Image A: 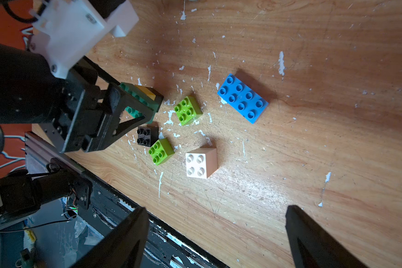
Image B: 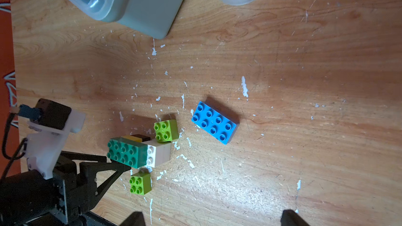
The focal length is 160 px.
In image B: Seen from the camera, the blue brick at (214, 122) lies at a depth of 23 cm.
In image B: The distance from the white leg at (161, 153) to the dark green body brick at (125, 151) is 5 cm.
